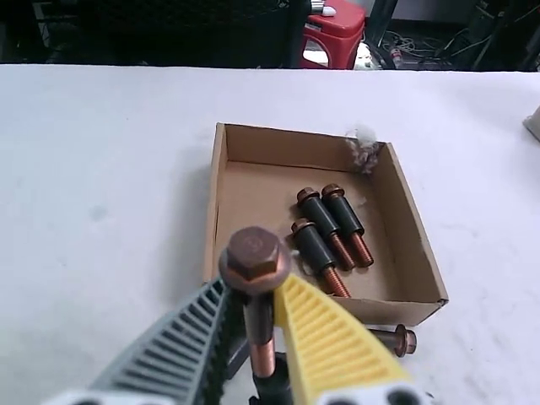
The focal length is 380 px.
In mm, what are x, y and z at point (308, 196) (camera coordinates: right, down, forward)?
(33, -9, 325)

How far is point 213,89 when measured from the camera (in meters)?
0.429

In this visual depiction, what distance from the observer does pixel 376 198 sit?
0.355 metres

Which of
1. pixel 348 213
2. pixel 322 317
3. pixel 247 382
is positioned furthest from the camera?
pixel 348 213

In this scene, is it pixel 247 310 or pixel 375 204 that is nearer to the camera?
pixel 247 310

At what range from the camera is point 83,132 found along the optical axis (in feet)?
1.096

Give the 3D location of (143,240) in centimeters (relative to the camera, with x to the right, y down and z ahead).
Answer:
(-9.7, 2.6, 29.4)

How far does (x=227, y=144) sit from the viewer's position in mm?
343

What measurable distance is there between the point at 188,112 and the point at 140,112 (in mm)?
48

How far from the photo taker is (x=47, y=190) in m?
0.290

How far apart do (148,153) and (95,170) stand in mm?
49

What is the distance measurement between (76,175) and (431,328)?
0.297m

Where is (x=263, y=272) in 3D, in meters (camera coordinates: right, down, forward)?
(-0.002, 0.019, 0.111)

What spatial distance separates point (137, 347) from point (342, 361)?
0.050 meters

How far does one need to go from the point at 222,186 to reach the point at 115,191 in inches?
3.41

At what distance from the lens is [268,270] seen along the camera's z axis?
11.1cm

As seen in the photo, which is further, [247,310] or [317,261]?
[317,261]

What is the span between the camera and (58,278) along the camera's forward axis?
0.842 feet

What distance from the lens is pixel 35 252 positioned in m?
0.263

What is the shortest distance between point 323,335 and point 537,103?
65.1cm

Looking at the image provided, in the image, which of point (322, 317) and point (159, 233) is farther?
point (159, 233)

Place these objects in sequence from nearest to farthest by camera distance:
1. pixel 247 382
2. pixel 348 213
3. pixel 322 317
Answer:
pixel 322 317 < pixel 247 382 < pixel 348 213

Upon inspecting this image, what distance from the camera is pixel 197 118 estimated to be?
392 millimetres
